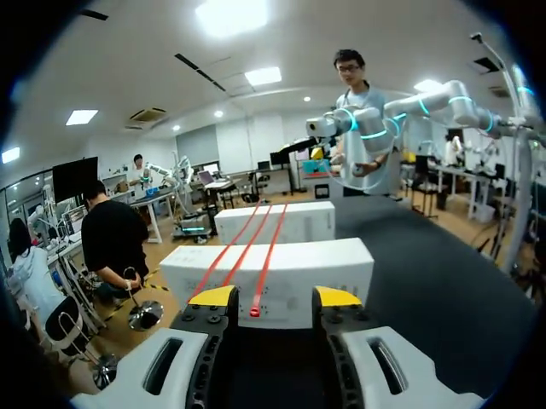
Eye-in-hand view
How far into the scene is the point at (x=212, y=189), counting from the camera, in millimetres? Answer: Around 2355 mm.
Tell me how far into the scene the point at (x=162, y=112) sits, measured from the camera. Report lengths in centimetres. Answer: Around 300 cm.
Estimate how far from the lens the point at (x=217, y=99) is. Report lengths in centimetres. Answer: Around 336 cm.
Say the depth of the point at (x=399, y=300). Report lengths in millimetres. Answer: Around 216 mm.
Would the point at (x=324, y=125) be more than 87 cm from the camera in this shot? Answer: No.
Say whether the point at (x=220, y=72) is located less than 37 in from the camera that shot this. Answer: No.
